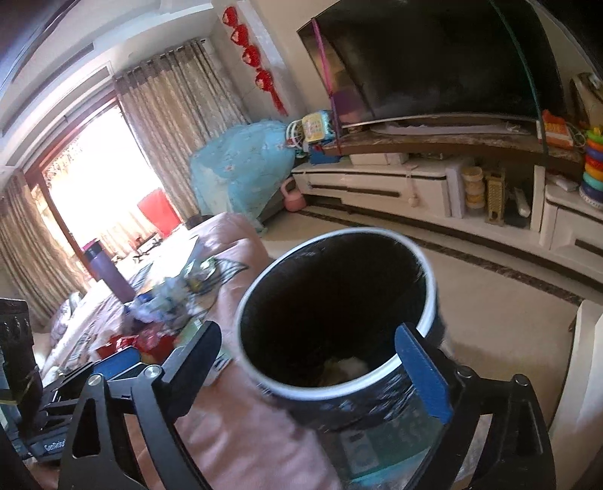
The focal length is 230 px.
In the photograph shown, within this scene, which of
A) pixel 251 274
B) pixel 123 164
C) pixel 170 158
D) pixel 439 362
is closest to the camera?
pixel 439 362

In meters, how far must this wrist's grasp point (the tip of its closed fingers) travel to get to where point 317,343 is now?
0.195

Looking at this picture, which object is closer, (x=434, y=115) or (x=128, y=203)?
(x=434, y=115)

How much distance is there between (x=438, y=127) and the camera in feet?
2.318

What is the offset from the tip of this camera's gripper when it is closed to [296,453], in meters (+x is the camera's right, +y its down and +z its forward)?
(-0.009, 0.111, 0.002)

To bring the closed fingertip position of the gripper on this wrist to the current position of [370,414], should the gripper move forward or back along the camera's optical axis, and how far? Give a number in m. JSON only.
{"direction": "forward", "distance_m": 0.026}

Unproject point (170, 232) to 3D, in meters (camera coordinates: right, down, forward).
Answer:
(-2.177, -0.425, 3.258)

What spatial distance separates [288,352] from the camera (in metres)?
0.266

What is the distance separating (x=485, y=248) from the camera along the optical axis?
73.9 centimetres

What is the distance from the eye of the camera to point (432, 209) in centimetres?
85.8

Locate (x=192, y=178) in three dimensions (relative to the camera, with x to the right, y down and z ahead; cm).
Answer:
(-116.9, -82.2, 207.8)

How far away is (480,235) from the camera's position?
72.8 centimetres

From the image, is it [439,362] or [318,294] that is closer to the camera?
[439,362]

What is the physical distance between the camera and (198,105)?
187.1 centimetres

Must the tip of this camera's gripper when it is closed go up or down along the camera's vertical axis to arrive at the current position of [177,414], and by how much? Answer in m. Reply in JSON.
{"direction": "down", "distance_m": 0.019}

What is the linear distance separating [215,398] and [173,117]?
259.3 cm

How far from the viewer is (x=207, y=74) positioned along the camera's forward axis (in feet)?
5.742

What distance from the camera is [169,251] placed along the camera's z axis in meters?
0.562

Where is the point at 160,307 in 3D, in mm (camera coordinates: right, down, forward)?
(-208, 68, 281)

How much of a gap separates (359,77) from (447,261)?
98.5cm

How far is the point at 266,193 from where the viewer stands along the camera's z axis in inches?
63.64

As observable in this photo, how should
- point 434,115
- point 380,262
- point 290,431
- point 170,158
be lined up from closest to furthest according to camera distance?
1. point 290,431
2. point 380,262
3. point 434,115
4. point 170,158

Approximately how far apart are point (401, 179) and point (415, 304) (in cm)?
85.2

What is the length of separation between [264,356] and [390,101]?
117.9 cm

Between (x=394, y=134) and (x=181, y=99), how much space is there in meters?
2.191

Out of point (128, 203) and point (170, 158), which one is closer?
point (170, 158)

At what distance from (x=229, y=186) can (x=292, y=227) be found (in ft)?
1.779
